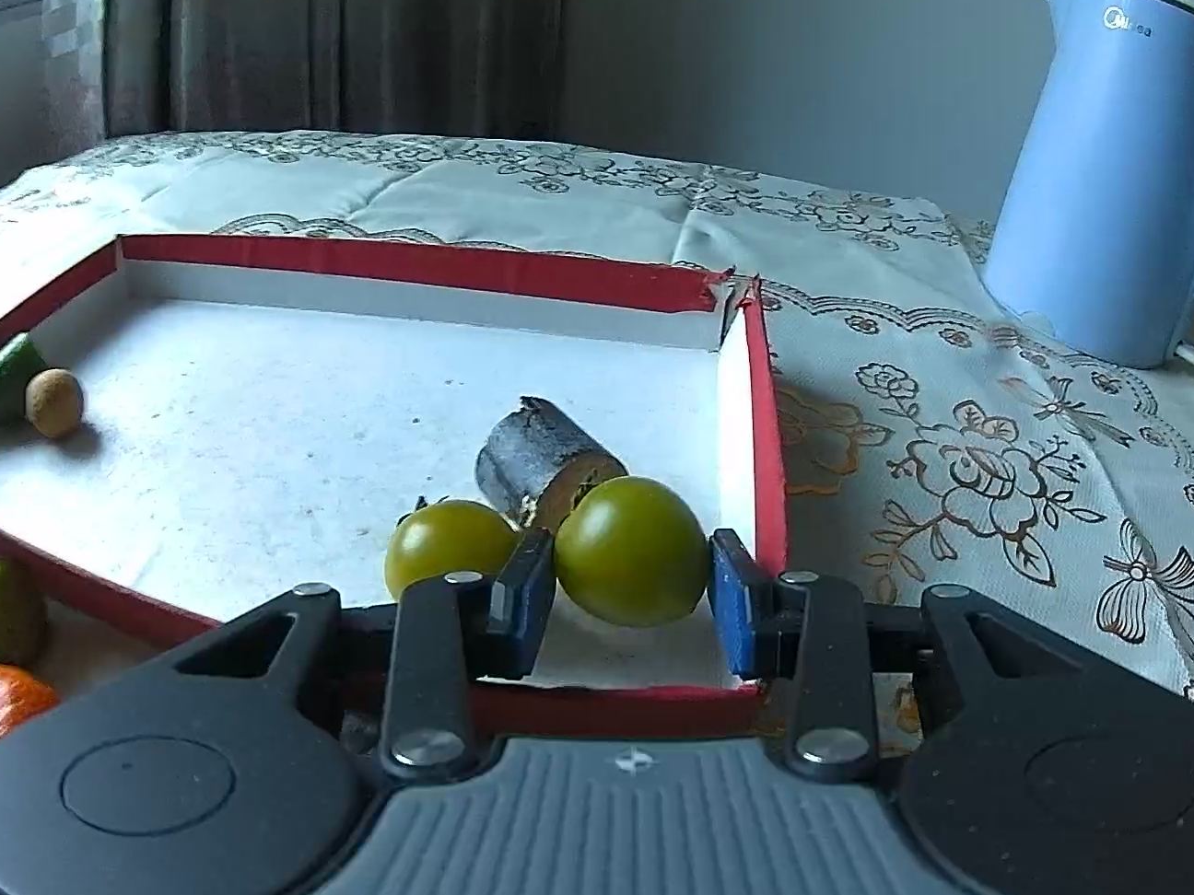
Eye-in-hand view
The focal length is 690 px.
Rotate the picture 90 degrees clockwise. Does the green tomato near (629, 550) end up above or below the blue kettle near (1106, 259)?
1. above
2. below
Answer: 1. above
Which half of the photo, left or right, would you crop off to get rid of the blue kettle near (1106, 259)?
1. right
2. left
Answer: 1. right
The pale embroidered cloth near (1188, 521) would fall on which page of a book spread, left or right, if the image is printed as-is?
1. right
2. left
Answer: 1. right
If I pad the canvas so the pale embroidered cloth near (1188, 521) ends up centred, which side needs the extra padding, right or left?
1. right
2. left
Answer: 1. right
